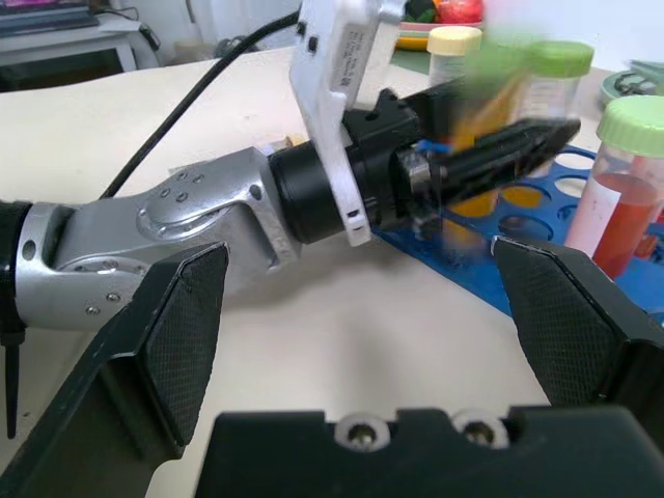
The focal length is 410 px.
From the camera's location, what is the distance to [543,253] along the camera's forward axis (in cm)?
8.2

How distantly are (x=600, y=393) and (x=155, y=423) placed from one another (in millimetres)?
73

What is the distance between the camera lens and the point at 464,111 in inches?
7.66

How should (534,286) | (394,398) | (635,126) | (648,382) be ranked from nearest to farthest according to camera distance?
(648,382)
(534,286)
(635,126)
(394,398)

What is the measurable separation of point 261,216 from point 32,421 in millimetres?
139

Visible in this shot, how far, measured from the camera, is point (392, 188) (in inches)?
6.98

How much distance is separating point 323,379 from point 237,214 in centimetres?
8.7

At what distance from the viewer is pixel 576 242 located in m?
0.182

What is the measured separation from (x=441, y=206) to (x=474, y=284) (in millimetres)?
68

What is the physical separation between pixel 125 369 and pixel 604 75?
2.114ft

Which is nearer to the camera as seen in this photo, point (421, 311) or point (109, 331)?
point (109, 331)

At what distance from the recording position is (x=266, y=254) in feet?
0.604

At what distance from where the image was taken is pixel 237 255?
0.581 feet

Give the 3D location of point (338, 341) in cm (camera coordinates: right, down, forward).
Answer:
(0.6, 4.8, 20.8)

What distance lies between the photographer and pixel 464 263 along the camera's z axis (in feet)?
0.772

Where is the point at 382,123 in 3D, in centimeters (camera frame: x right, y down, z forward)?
(2.3, -5.2, 17.0)

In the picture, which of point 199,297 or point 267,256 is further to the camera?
point 267,256

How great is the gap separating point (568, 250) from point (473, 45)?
22.7 centimetres

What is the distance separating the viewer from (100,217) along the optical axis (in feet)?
0.589

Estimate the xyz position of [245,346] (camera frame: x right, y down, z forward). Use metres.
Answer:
(-0.042, 0.050, 0.209)

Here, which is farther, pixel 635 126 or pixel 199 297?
pixel 635 126

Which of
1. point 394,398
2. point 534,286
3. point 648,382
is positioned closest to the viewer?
point 648,382

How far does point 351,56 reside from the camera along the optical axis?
13.7 centimetres
